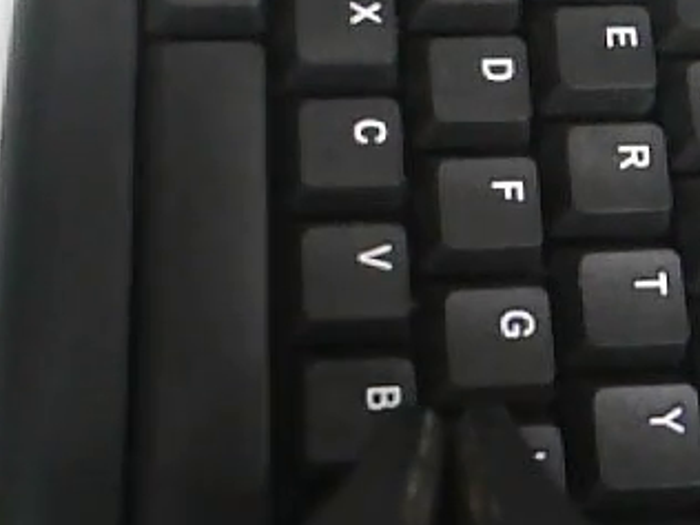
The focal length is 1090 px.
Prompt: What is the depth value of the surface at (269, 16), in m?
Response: 0.163 m.

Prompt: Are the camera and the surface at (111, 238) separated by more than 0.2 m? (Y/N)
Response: N.

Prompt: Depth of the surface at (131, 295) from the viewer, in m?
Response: 0.153 m.

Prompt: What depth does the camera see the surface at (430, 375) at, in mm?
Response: 146 mm.

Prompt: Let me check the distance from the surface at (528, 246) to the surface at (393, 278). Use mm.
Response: 19 mm.

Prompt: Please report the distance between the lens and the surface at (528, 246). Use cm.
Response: 15.0 cm.

